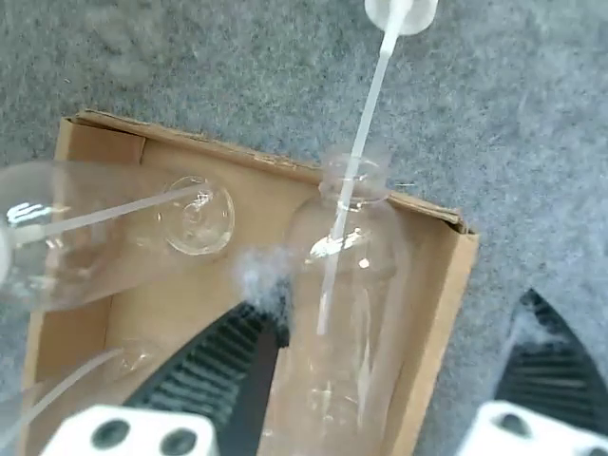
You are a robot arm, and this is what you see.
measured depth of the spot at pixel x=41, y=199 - 11.2 cm
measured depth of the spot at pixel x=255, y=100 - 18.0 cm
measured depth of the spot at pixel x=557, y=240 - 15.4 cm
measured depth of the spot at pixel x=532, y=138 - 15.2 cm
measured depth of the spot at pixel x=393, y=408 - 15.3 cm
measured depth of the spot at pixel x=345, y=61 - 16.8 cm
